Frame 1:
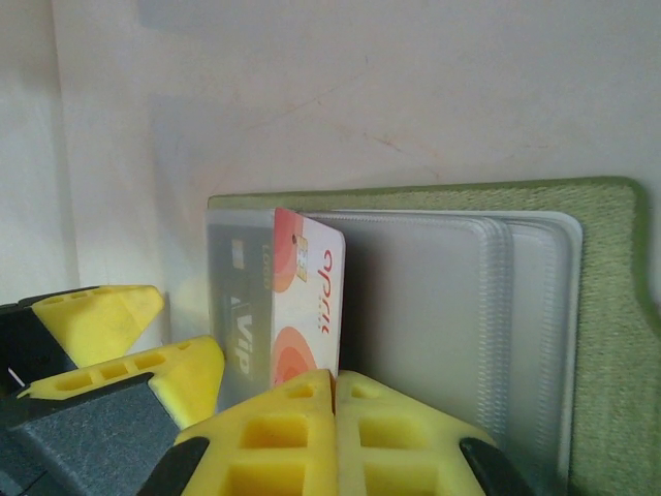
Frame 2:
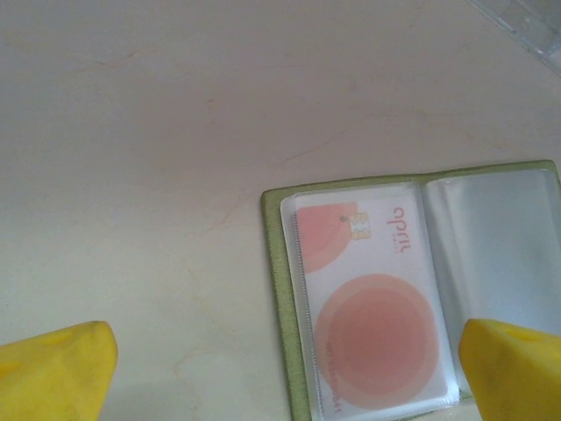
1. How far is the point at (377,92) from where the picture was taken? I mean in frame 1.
approximately 3.9 inches
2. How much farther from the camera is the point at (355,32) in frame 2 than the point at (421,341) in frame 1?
3.5 inches
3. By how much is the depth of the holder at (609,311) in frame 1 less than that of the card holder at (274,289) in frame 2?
3.4 inches
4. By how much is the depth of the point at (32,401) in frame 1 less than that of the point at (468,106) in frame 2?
2.4 inches
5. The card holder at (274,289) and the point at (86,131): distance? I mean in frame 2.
approximately 4.3 inches
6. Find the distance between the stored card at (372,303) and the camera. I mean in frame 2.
approximately 5.8 inches
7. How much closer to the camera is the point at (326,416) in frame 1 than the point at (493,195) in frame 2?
3.9 inches
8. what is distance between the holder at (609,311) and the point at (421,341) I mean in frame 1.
approximately 1.5 inches
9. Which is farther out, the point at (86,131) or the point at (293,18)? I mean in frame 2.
the point at (293,18)
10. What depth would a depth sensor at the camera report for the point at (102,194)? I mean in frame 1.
approximately 15.1 inches
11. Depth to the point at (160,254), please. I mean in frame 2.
approximately 5.8 inches
